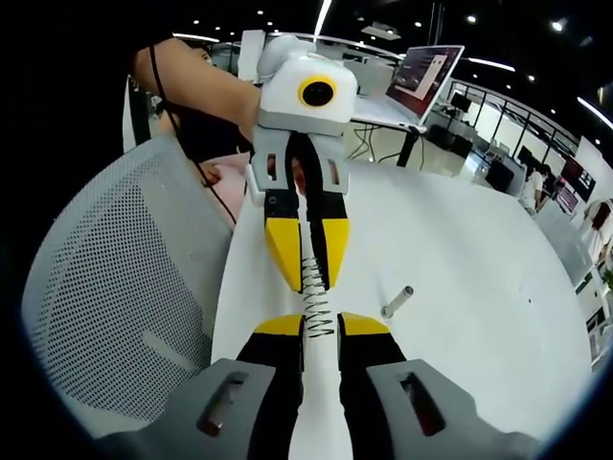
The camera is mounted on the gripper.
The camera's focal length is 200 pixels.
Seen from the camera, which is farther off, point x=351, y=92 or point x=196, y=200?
point x=196, y=200

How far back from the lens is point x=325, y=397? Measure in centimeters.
approximately 14.6cm

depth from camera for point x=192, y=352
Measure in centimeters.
approximately 15.8cm

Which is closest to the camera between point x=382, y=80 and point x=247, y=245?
point x=247, y=245

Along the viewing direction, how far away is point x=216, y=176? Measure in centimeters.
approximately 69.6cm

